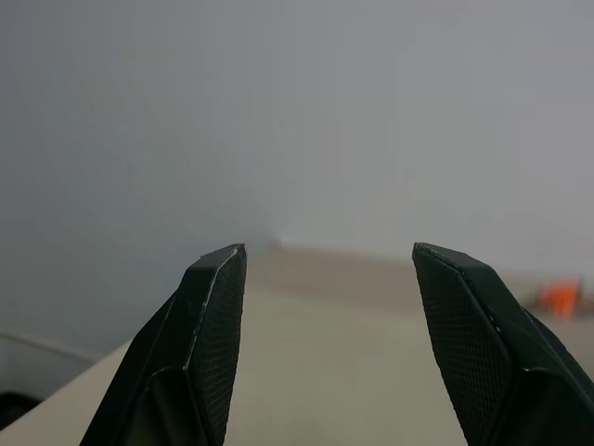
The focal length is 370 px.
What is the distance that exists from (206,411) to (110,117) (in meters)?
0.867

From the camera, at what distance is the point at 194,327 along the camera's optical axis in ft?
0.209

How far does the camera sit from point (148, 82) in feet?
2.471

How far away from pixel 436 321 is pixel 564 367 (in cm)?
3.2

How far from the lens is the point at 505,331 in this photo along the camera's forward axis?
0.202ft

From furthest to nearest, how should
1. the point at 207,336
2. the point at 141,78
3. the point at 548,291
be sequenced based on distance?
the point at 141,78
the point at 548,291
the point at 207,336

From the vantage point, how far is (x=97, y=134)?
2.662ft

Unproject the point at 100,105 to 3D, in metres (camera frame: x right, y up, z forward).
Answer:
(-0.427, 0.259, 0.793)

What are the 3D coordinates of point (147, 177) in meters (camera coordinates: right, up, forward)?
(-0.327, 0.101, 0.801)

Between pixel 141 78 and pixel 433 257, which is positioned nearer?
pixel 433 257

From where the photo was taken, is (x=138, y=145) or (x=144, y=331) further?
(x=138, y=145)

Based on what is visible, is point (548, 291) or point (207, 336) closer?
point (207, 336)

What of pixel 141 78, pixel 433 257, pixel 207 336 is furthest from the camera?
pixel 141 78

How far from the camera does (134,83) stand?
76.1 centimetres

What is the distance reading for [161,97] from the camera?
751mm

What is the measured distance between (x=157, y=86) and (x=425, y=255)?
2.573 feet

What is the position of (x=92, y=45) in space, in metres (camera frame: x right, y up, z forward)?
(-0.432, 0.380, 0.768)

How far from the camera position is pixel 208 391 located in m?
0.065

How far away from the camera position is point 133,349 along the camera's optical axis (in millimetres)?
64

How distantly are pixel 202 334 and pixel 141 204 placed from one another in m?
0.830

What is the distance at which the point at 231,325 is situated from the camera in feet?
0.270

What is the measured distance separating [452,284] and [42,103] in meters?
1.026

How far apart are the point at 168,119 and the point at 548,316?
73.5cm
